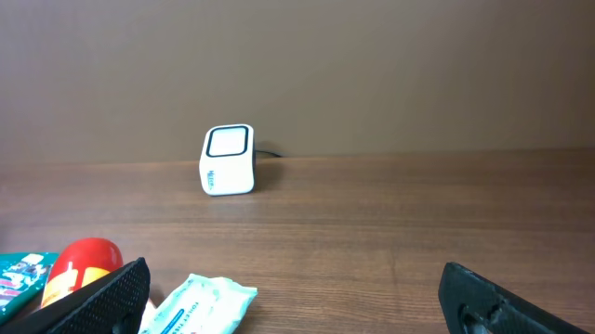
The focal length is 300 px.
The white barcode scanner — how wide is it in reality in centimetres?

about 9.2 cm

